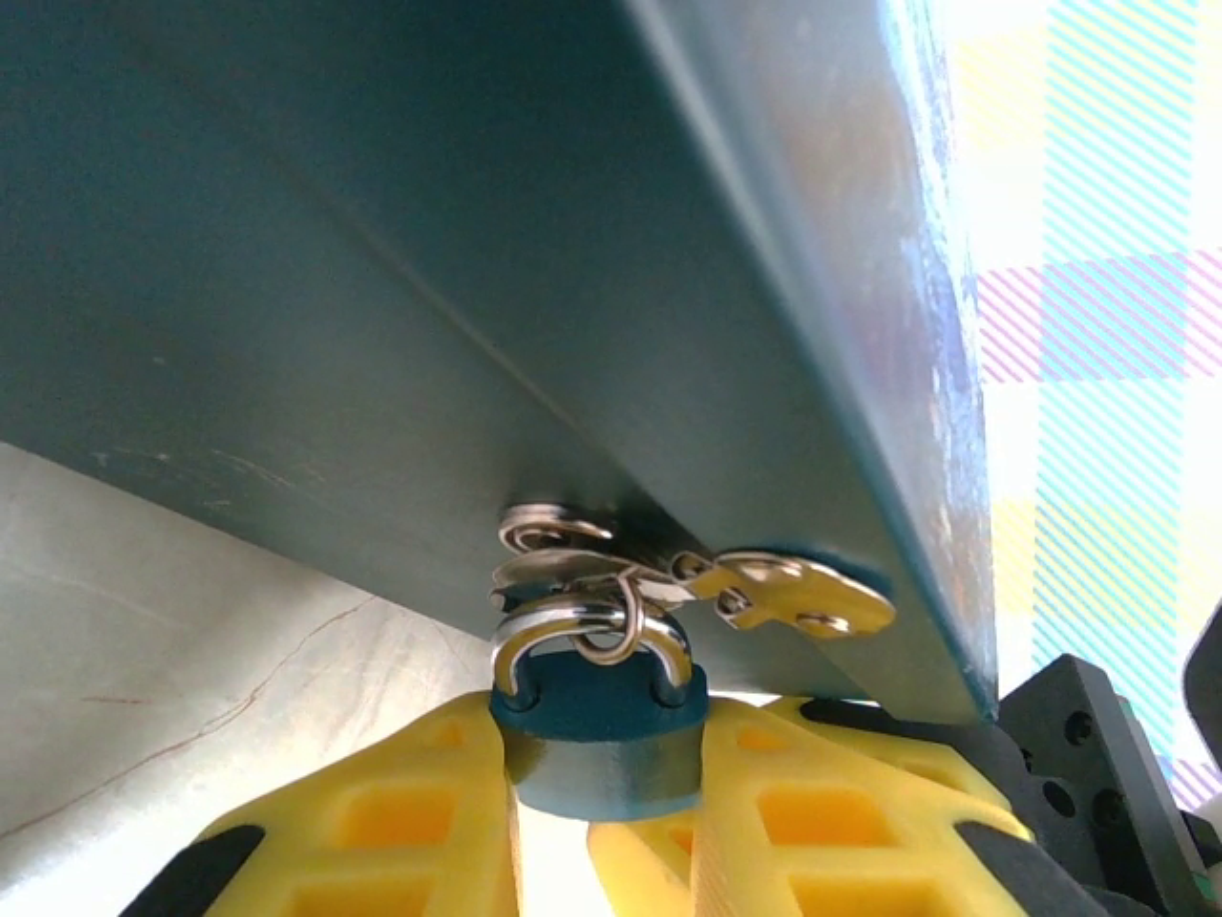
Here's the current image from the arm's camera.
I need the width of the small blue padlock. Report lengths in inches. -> roughly 1.0 in
